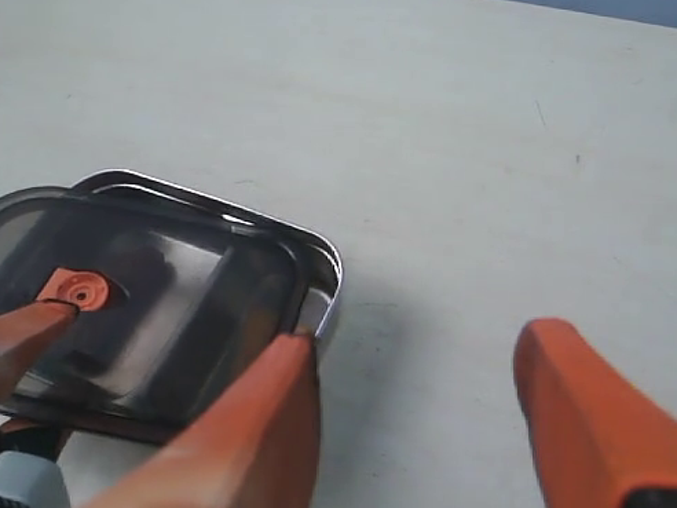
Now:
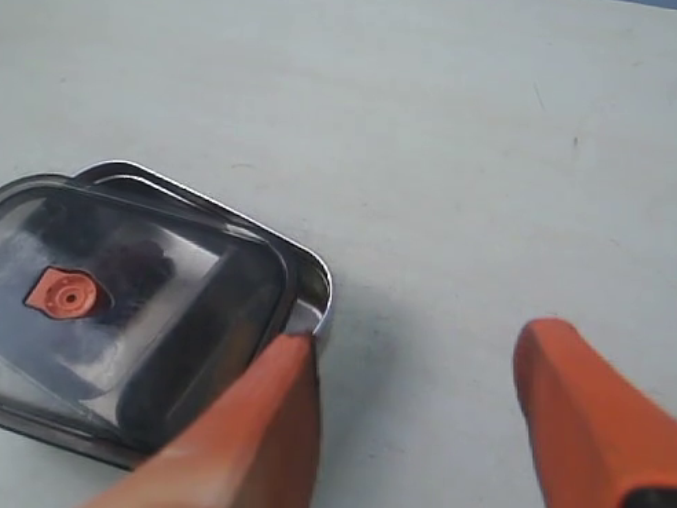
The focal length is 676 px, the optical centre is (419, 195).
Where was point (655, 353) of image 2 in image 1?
[659, 369]
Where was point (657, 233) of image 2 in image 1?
[659, 249]
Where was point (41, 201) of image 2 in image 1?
[42, 212]
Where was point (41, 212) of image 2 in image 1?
[43, 221]
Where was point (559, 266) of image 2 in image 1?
[562, 281]
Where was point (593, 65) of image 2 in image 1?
[595, 82]
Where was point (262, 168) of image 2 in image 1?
[264, 182]
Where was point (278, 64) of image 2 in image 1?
[282, 78]
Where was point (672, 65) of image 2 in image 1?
[673, 82]
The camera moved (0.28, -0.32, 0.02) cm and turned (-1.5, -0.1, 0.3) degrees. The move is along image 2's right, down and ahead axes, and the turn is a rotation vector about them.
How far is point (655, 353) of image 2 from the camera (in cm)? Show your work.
Match in image 1: (659, 369)
Lens distortion: small
With the camera's turn undone = (659, 369) rotated by (1.5, 0.1, -0.3) degrees = (660, 349)
Disparity in x = 660 − 655 = 5 px, too small to triangulate
Estimated depth ≈ 46.1 cm
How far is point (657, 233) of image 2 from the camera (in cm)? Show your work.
Match in image 1: (659, 249)
Lens distortion: small
With the camera's turn undone = (659, 249) rotated by (1.5, 0.1, -0.3) degrees = (660, 230)
Disparity in x = 660 − 657 = 3 px, too small to triangulate
Estimated depth ≈ 51.2 cm
